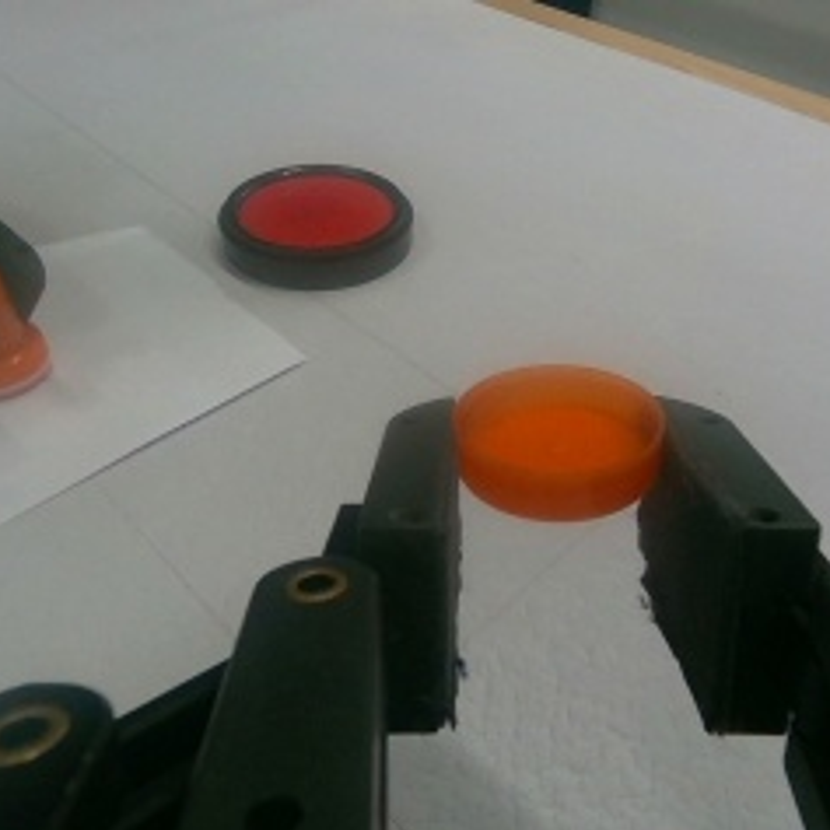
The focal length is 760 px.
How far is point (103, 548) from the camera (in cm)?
17.8
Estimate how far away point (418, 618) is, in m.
0.072
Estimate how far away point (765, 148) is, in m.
0.366
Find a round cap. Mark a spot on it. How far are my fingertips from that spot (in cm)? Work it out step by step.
Where the fingertips would meet: pixel (545, 463), depth ≈ 11.2 cm
Round cap: pixel (313, 218), depth ≈ 27.0 cm
Forward = object depth - fingertip depth = 27.0 - 11.2 = 15.8 cm
Right of the fingertips ≈ -7.0 cm
Down from the fingertips ≈ -7.8 cm
Straight-line distance = sqrt(forward^2 + right^2 + down^2) = sqrt(15.8^2 + (-7.0)^2 + (-7.8)^2) = 19.0 cm
